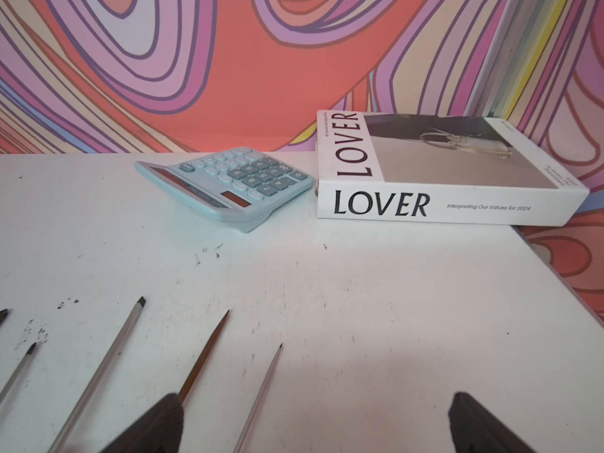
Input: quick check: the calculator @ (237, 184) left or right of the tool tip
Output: Left.
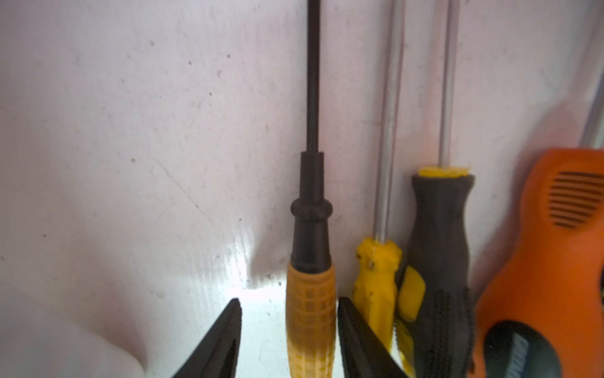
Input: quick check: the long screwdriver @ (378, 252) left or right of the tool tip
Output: Right.
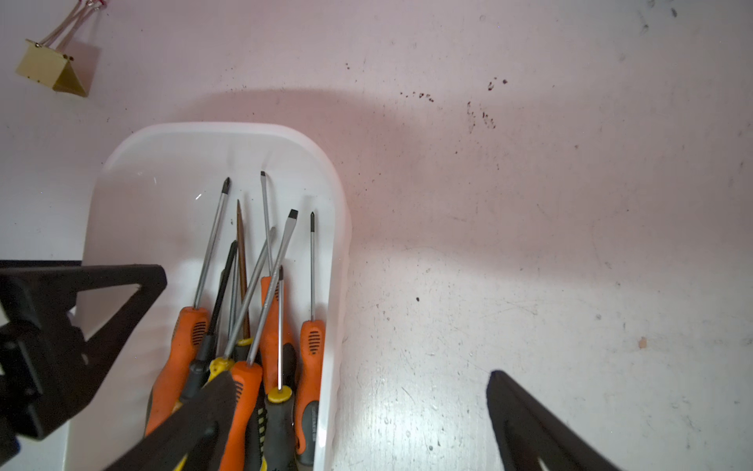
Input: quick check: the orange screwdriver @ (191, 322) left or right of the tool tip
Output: Left.
